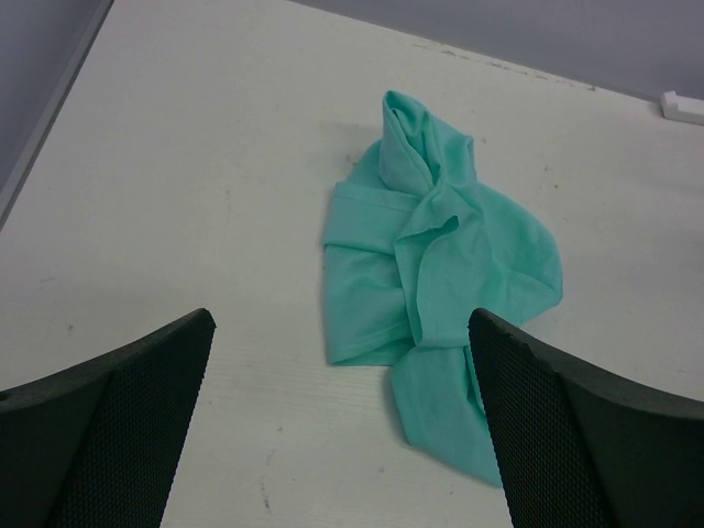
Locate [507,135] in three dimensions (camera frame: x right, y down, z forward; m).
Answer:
(0.196, -0.173, 0.562)

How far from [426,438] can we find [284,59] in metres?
0.46

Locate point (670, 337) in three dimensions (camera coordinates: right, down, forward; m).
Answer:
(0.364, 0.081, 0.495)

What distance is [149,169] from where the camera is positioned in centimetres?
42.4

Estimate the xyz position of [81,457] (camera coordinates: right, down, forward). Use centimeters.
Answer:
(-5.1, 3.5, 7.8)

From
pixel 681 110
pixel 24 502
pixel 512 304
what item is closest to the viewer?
pixel 24 502

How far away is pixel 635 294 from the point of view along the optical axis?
20.00 inches

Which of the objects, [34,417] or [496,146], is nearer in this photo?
[34,417]

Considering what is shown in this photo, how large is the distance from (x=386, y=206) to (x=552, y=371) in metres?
0.33

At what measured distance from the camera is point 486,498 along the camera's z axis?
377 mm

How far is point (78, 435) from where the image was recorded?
0.08 metres

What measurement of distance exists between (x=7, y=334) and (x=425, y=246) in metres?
0.35

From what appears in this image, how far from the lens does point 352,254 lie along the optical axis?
41.1cm

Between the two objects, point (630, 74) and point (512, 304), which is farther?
point (630, 74)

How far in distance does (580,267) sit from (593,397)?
48.3 centimetres

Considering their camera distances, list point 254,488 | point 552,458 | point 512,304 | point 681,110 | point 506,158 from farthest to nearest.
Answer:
1. point 681,110
2. point 506,158
3. point 512,304
4. point 254,488
5. point 552,458

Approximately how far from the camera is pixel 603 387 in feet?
0.26

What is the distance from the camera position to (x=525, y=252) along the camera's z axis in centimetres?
43.1

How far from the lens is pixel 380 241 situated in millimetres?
403

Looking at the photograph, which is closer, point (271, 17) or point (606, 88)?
point (271, 17)

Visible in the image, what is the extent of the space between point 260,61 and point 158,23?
0.12m

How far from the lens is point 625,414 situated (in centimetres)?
6.6

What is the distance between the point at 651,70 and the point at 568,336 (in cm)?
47.9
